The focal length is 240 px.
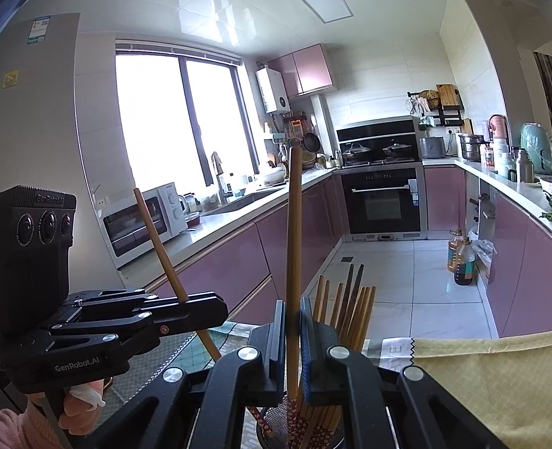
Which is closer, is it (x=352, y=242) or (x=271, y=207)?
(x=271, y=207)

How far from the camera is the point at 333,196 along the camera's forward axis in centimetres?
238.5

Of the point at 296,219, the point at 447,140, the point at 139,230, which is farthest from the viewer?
the point at 447,140

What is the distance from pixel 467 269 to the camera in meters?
1.27

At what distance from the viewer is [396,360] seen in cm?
27.8

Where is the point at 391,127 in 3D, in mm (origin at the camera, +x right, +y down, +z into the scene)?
(1222, -1079, 2251)

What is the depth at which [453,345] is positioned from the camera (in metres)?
0.25

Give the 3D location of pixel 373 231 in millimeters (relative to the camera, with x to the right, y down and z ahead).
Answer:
(1005, 58, 2353)

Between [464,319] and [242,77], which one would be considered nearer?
[464,319]

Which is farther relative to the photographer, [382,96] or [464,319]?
[382,96]

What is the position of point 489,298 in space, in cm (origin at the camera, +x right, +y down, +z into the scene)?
(126.3, 39.9, 95.6)

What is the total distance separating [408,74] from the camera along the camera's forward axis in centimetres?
201.6

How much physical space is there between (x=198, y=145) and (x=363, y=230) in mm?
1791

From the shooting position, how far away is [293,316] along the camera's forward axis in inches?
4.02

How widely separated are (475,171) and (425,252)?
3.209 ft

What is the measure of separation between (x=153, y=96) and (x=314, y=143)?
1934 mm

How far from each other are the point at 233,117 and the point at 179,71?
767 millimetres

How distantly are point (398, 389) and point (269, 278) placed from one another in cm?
129.7

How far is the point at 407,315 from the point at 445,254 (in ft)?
2.91

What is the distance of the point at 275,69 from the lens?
8.142 feet

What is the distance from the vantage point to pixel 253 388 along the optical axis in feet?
0.21

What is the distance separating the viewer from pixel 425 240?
81.63 inches

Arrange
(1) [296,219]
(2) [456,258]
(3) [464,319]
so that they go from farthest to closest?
(2) [456,258], (3) [464,319], (1) [296,219]
